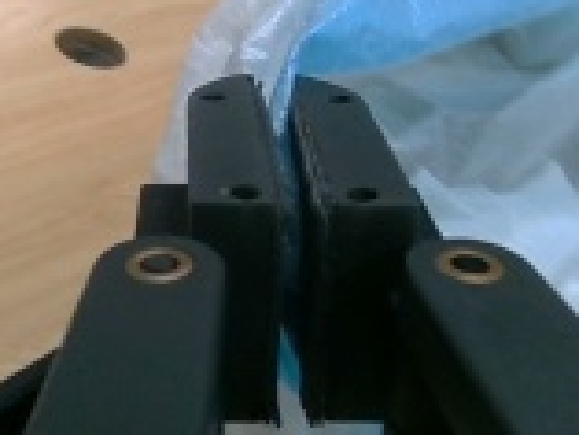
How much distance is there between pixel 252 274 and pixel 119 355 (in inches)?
1.05

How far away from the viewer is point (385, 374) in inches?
3.63

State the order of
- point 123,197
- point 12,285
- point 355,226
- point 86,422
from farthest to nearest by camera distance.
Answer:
point 123,197 > point 12,285 > point 355,226 > point 86,422

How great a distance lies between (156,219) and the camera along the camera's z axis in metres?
0.098

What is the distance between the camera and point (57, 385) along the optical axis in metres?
0.060

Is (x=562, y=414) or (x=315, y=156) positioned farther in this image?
(x=315, y=156)

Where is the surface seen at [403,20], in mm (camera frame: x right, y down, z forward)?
(21, -36, 147)

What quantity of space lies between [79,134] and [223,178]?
14.92 inches

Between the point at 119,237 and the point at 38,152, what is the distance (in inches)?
2.86

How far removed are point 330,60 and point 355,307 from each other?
65 mm

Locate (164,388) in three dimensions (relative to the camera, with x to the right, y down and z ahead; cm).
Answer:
(-1.0, 1.3, 6.0)

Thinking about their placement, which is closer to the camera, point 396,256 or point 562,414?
point 562,414

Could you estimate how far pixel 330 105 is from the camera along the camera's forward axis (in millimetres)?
113

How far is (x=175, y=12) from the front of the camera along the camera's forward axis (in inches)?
23.83

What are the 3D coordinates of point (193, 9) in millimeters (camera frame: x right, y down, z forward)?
(-77, -166, 625)

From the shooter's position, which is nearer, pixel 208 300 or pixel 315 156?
pixel 208 300

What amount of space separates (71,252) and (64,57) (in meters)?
0.179

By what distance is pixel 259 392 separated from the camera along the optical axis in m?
0.092

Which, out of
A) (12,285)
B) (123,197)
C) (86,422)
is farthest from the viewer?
(123,197)

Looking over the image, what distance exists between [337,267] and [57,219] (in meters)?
0.329

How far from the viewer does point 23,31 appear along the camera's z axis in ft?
1.669

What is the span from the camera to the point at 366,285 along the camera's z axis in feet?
0.292

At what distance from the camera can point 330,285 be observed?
8.9 centimetres
